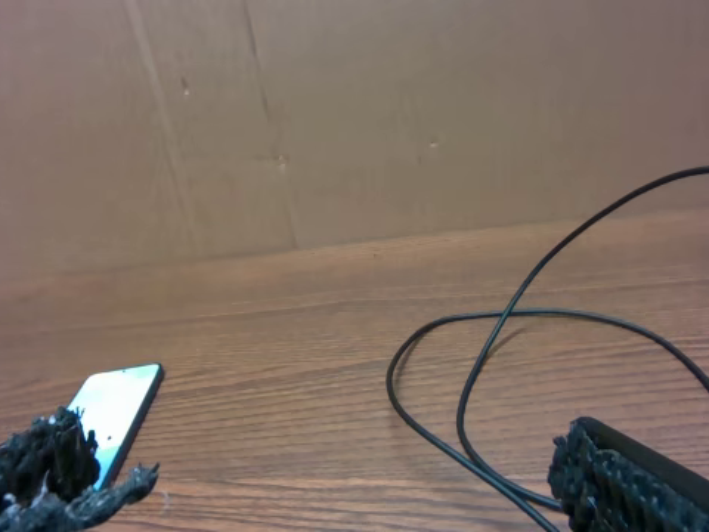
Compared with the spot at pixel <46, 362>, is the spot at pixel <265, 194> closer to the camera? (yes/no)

No.

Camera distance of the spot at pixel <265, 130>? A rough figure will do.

Approximately 59 cm.

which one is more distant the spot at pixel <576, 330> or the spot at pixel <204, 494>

The spot at pixel <576, 330>.

